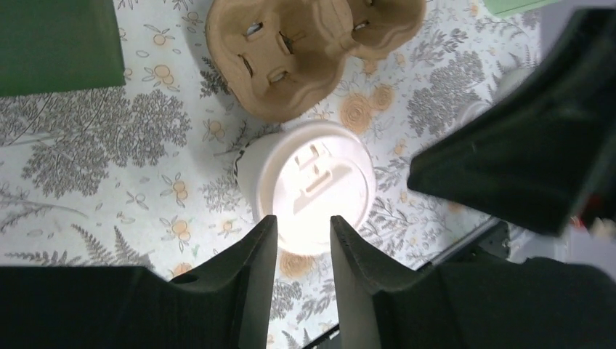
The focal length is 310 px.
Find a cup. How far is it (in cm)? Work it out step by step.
Pixel: (302, 171)
Endpoints: (252, 212), (371, 162)
Size in the image = sqrt((371 - 252)^2 + (212 - 162)^2) = 129 px
Physical size: about 8.5 cm
Depth = focal length * physical size / size in the image = 310 * 8.5 / 129 = 20.4 cm
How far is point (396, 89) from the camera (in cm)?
36.8
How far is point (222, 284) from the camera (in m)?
0.07
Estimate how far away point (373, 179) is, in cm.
21.5
